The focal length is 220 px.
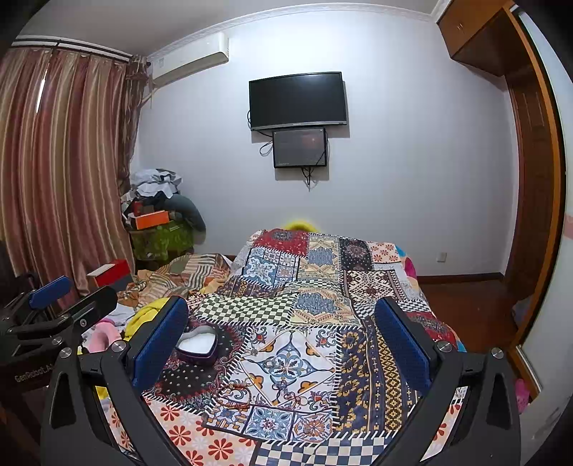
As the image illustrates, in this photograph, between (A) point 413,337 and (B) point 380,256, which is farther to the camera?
(B) point 380,256

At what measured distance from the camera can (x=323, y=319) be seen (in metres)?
0.493

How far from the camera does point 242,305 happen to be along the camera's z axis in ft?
1.880

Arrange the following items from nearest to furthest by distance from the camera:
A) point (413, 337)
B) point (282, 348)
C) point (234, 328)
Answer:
point (413, 337)
point (282, 348)
point (234, 328)

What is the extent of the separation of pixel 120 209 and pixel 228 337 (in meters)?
1.826

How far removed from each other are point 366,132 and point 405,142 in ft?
1.030

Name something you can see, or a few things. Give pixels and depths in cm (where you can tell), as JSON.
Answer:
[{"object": "red cord bracelet", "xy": [251, 393]}, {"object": "patchwork quilt", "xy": [322, 287], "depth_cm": 70.4}]

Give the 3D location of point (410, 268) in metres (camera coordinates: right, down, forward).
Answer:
(0.586, 0.140, 0.858)

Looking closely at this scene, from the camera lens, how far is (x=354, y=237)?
169.0cm

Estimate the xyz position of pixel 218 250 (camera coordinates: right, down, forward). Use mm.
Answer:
(-561, 117, 2009)

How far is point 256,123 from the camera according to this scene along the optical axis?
1.540 metres

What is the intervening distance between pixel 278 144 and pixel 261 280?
1115 mm

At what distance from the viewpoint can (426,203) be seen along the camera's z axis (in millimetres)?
1452

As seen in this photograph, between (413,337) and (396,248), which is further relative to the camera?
(396,248)

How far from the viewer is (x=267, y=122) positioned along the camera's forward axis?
4.978 ft

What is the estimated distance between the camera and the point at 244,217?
1855mm

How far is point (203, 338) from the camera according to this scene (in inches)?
16.68

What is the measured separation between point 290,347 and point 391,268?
0.614m
